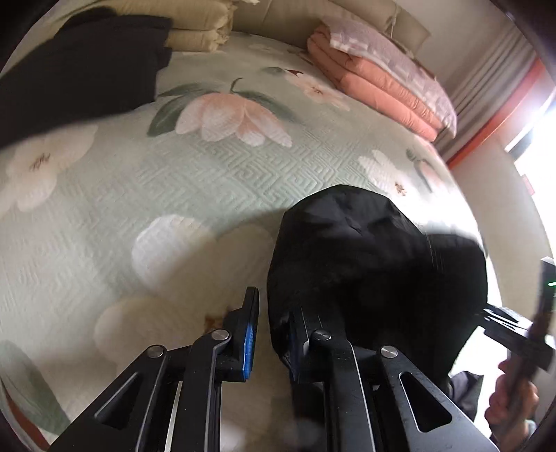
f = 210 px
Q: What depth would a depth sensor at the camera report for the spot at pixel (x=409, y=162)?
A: The spot at pixel (x=409, y=162) sits about 46.3cm away.
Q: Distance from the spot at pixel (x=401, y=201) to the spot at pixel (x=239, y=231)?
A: Straight line: 30.3cm.
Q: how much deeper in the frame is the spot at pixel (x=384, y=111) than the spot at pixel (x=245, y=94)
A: Approximately 32.7cm.
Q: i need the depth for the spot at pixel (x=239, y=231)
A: 17.7cm or so.
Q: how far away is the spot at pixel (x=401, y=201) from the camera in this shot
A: It's about 33.1cm away.
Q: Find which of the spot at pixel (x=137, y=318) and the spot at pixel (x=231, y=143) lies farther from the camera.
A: The spot at pixel (x=231, y=143) is the farther one.
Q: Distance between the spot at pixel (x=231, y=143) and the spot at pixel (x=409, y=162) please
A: It's about 47.8cm.
